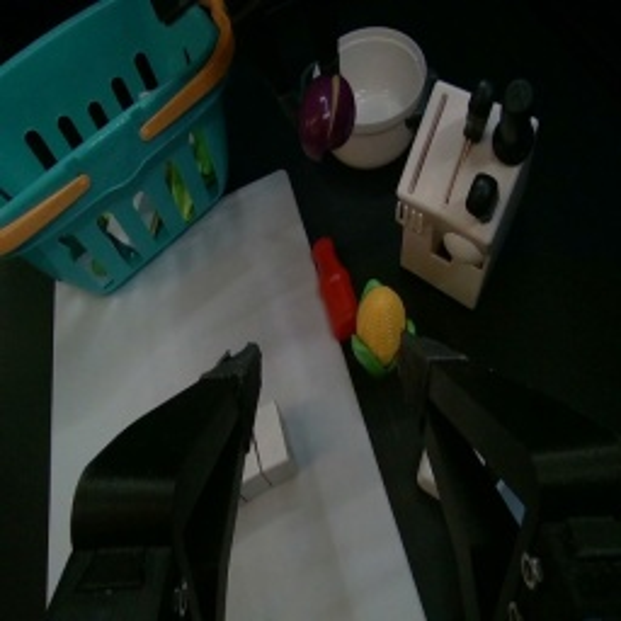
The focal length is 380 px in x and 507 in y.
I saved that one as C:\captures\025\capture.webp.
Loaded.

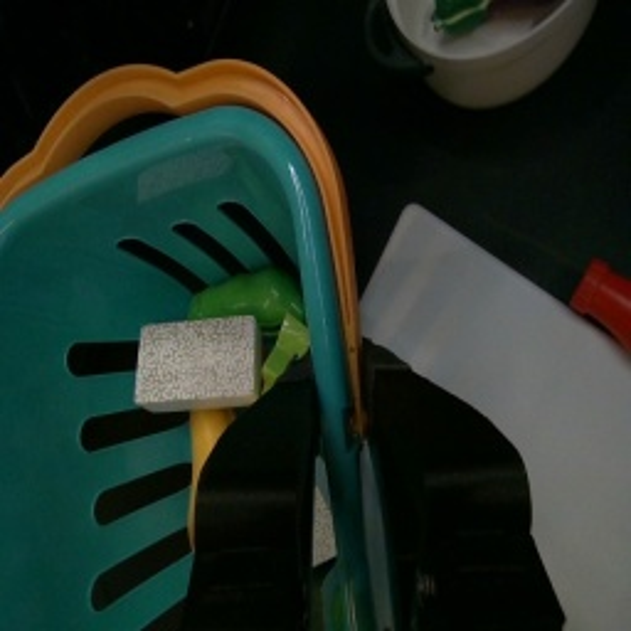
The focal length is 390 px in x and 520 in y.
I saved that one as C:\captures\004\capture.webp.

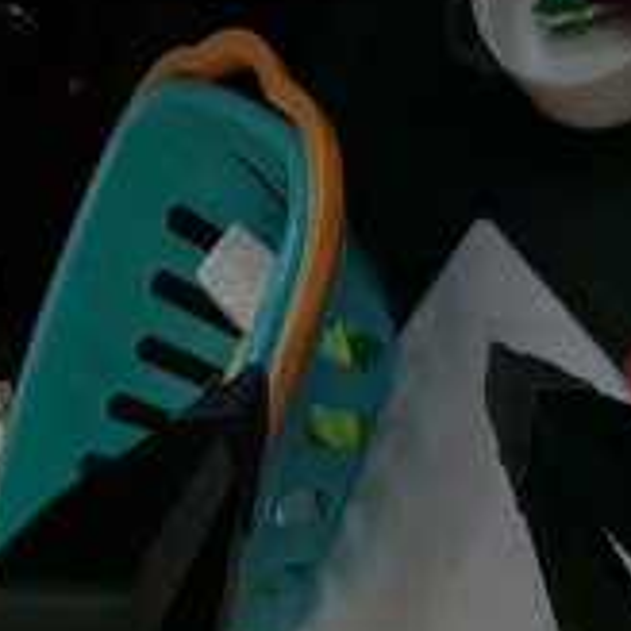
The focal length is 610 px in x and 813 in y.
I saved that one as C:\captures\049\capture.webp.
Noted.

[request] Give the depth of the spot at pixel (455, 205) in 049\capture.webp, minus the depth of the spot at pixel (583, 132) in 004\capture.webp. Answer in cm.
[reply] 13
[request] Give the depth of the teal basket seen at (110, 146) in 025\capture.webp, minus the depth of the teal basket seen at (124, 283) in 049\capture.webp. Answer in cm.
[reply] -6
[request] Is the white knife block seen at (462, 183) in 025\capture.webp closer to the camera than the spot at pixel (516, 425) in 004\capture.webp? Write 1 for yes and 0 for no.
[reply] 0
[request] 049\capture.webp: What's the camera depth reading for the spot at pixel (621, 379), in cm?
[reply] 27
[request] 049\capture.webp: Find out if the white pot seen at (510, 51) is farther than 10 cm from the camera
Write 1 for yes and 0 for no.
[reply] 1
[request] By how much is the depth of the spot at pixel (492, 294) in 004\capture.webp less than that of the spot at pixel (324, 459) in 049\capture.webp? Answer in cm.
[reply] 8
